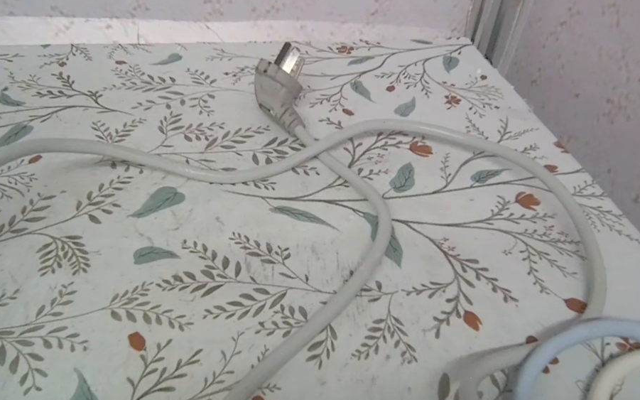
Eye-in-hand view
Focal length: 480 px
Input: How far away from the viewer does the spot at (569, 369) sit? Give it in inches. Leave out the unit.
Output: 8
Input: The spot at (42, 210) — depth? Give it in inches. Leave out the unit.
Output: 10
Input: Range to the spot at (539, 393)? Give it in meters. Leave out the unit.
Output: 0.20
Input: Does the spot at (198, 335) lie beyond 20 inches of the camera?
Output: Nope.
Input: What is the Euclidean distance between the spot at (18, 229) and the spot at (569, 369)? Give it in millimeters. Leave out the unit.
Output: 280
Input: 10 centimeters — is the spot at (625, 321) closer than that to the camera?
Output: Nope.
